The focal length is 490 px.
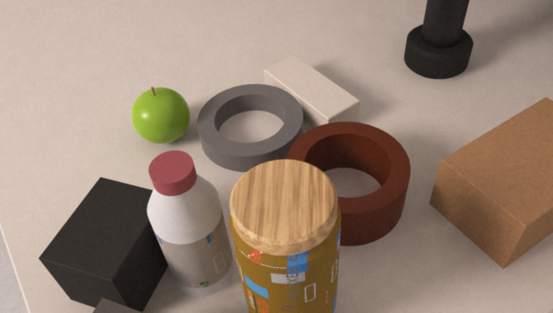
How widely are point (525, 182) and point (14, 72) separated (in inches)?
24.09

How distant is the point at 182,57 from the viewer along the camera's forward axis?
0.64 m

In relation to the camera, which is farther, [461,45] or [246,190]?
[461,45]

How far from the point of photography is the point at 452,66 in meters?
0.56

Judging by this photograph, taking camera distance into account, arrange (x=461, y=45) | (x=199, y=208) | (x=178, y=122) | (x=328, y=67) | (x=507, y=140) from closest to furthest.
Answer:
(x=199, y=208)
(x=507, y=140)
(x=178, y=122)
(x=461, y=45)
(x=328, y=67)

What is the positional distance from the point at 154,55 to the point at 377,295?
16.86 inches

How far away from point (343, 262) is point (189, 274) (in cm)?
13.1

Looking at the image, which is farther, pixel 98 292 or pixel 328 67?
pixel 328 67

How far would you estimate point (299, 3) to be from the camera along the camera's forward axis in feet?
2.35

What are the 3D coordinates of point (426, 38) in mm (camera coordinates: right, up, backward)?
(173, 137, -564)

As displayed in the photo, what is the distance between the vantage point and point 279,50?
2.090 feet

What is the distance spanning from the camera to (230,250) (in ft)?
1.31

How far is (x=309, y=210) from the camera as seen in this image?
0.28 metres

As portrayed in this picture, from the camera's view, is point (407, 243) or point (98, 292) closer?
point (98, 292)

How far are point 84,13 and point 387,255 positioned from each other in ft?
1.90

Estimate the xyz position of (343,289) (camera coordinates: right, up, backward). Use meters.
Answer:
(0.055, -0.109, -0.401)

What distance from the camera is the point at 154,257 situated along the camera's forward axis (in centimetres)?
39.7

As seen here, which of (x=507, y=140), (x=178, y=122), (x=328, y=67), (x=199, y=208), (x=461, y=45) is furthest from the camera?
(x=328, y=67)

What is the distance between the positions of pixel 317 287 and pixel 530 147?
0.23m

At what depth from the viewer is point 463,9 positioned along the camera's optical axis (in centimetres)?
52.8

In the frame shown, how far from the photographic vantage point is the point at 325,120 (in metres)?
0.51

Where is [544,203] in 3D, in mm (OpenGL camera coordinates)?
(205, -36, -373)

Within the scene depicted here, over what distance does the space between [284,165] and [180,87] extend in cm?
32.8
